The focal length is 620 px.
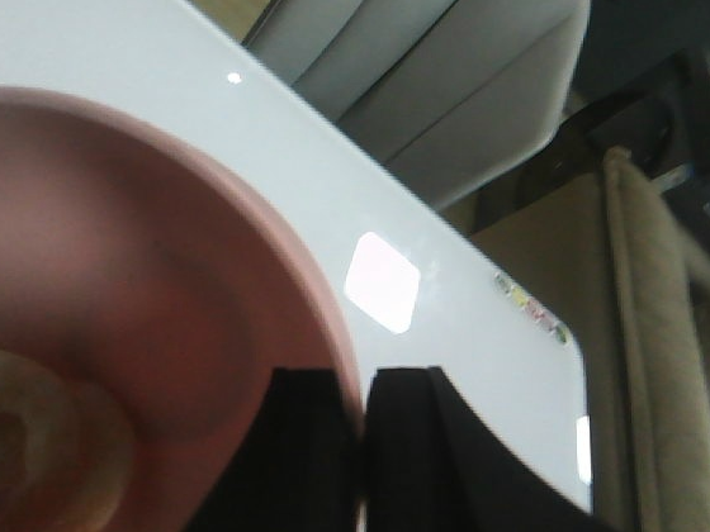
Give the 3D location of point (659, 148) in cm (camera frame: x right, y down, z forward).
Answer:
(82.6, -31.8, 170.8)

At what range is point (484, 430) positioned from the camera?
9.0 centimetres

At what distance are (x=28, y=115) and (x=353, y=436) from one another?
3.77 inches

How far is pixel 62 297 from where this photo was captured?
16.3 cm

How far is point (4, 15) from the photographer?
441 mm

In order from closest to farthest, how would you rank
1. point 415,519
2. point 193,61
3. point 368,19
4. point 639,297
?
point 415,519 < point 193,61 < point 368,19 < point 639,297

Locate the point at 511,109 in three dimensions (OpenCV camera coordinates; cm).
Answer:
(25.4, -25.4, 101.3)

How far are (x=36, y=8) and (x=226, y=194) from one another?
425 mm

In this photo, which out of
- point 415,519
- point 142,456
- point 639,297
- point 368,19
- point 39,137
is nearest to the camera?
point 415,519

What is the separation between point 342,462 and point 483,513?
22 millimetres

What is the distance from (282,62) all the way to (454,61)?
0.288 metres

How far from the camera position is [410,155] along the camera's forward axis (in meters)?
1.149

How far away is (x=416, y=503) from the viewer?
0.081 m

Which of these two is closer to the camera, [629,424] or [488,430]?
[488,430]

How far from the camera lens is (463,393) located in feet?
2.021

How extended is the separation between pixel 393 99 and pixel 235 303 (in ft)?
3.273

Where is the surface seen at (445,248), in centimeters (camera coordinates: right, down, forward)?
(10.1, -1.9, 69.8)

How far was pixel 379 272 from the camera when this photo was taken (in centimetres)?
60.6

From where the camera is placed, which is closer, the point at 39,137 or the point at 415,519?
the point at 415,519

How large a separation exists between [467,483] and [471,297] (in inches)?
24.72

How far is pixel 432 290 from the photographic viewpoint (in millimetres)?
651

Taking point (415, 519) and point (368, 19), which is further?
point (368, 19)

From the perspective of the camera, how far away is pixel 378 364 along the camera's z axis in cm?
55.2
